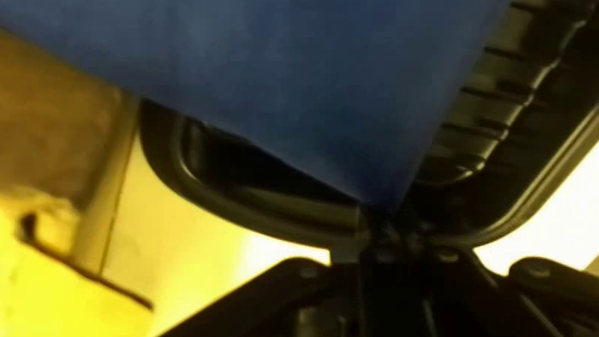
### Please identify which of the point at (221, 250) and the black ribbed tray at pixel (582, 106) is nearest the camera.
The black ribbed tray at pixel (582, 106), I think.

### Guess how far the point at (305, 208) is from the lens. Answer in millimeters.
About 219 mm.

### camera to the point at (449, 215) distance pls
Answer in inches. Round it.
It's roughly 9 in from the lens.

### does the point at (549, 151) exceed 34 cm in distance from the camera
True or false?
false

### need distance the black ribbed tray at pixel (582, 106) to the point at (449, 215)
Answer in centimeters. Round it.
Roughly 7 cm in a straight line.

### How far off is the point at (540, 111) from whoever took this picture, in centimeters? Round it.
Roughly 21 cm.

